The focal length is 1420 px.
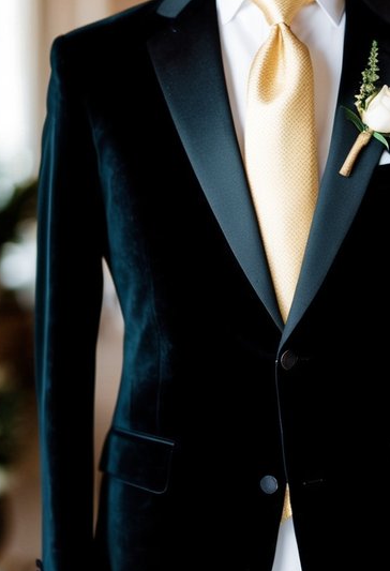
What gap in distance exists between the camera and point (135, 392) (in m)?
1.72

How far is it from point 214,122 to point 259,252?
16 cm

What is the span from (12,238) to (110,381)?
3.35 ft

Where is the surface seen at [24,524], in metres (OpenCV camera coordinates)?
(-0.63, 0.88, 5.29)

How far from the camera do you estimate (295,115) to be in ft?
5.48

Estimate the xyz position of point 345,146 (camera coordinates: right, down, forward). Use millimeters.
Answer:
(178, -165, 1668)

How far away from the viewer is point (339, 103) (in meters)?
1.68

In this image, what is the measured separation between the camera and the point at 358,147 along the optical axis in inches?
64.9

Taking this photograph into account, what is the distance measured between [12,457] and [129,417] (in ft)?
8.65

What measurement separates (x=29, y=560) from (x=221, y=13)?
3183mm

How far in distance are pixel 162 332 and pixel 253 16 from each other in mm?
409

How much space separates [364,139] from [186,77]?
22cm

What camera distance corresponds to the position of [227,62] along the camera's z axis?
1746 mm

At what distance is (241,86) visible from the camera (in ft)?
5.69

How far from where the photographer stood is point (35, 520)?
17.6 ft

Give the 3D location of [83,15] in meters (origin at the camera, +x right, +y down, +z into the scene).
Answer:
(-0.84, -2.04, 10.73)

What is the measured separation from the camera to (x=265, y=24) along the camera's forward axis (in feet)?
5.73

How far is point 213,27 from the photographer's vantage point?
173 cm
